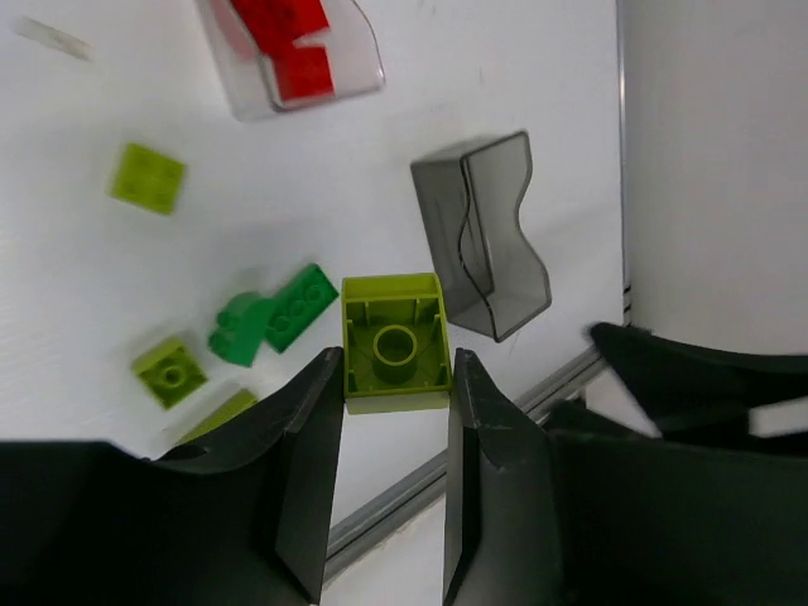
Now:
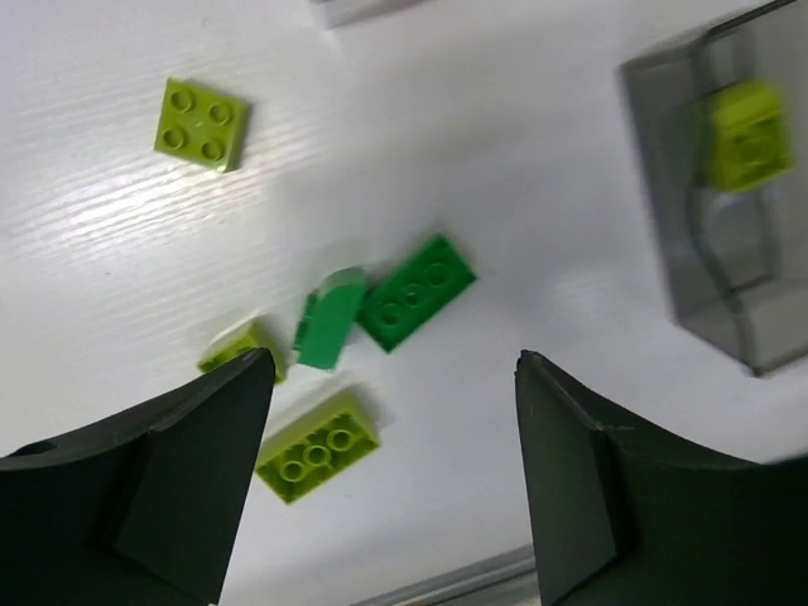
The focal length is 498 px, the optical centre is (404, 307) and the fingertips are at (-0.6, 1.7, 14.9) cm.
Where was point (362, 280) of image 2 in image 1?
[270, 297]
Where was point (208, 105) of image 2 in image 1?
[166, 166]
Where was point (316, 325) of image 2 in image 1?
[239, 333]
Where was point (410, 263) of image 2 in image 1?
[295, 285]
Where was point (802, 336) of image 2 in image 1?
[513, 319]
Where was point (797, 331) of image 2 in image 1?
[511, 316]
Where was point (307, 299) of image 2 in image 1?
[217, 316]
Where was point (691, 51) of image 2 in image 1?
[460, 163]
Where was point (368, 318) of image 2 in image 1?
[266, 328]
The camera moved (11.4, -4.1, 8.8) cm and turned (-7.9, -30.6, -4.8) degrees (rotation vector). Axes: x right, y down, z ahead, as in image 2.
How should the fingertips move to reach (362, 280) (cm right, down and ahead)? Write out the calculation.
Same point in image 1: (270, 297)
Lens distortion: small
Corrected for the turn = (270, 297) rotated by (7.9, 30.6, 4.8) degrees = (547, 226)
Shift in x = 547 - 362 = 185 px
Pixels from centre = 547 - 404 = 143 px
Depth = (focal length * move right - pixels from centre * move ahead) / shift = (498 * 11.4 - 143 * 8.8) / 185 = (5677.2 - 1258.4) / 185 = 4418.8 / 185 = 23.9 cm
Right of the camera = (x - centre x) * depth / focal length = (362 - 404) * 23.9 / 498 = -2.0 cm
Down from the camera = (y - centre y) * depth / focal length = (280 - 307) * 23.9 / 498 = -1.3 cm
From the fingertips = (right, down, depth) - fingertips = (-2.0, -1.3, 23.9) - (-0.6, 1.7, 14.9) = (-1.4, -3.0, 9.0) cm
If I closed now, would that point be between the fingertips? no
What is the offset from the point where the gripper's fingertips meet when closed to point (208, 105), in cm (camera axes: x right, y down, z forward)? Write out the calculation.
Same point in image 1: (166, 166)
Lens distortion: small
Corrected for the turn = (166, 166) rotated by (7.9, 30.6, 4.8) degrees = (459, 96)
Shift in x = 459 - 208 = 251 px
Pixels from centre = 459 - 404 = 55 px
Depth = (focal length * move right - pixels from centre * move ahead) / shift = (498 * 11.4 - 55 * 8.8) / 251 = (5677.2 - 484) / 251 = 5193.2 / 251 = 20.7 cm
Right of the camera = (x - centre x) * depth / focal length = (208 - 404) * 20.7 / 498 = -8.1 cm
Down from the camera = (y - centre y) * depth / focal length = (105 - 307) * 20.7 / 498 = -8.4 cm
From the fingertips = (right, down, depth) - fingertips = (-8.1, -8.4, 20.7) - (-0.6, 1.7, 14.9) = (-7.5, -10.1, 5.8) cm
If I closed now, would that point be between the fingertips? no
